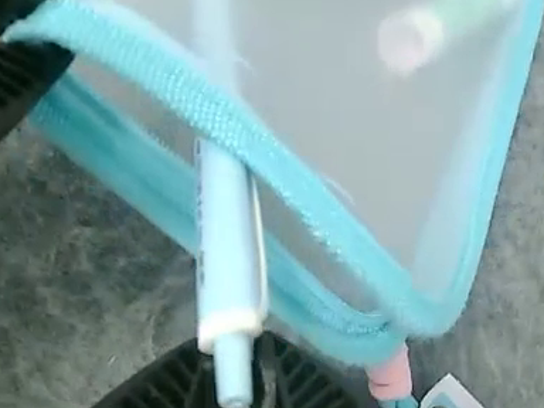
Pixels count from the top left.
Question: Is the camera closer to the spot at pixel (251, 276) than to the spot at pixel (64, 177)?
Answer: yes

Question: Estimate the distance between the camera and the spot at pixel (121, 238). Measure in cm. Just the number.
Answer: 21.8

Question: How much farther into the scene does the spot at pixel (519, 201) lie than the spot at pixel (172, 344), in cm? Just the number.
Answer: 5.3

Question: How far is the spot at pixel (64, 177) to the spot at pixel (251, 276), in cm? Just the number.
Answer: 11.6

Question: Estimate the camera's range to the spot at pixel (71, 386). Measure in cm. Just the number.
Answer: 20.3

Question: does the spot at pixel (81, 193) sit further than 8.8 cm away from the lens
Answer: yes

